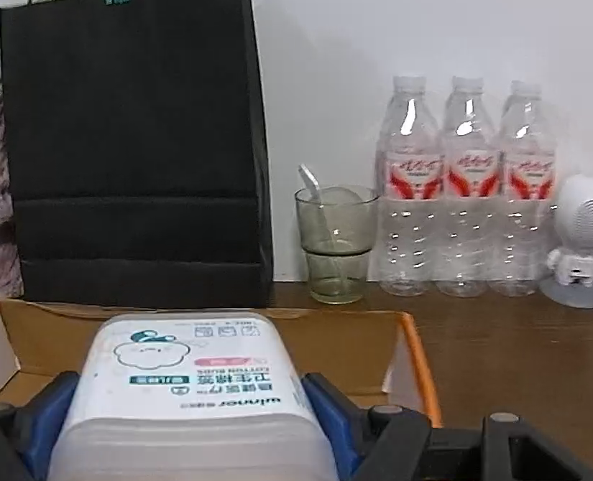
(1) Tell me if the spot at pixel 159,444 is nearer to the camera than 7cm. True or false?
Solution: False.
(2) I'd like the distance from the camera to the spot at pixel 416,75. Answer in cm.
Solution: It's roughly 50.6cm from the lens.
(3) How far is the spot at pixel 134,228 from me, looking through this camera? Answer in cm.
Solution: Roughly 48.8cm from the viewpoint.
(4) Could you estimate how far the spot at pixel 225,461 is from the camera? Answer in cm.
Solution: 8.9cm or so.
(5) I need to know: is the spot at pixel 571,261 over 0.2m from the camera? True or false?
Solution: True.
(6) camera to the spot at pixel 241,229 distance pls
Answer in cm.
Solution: I'd estimate 47.7cm.
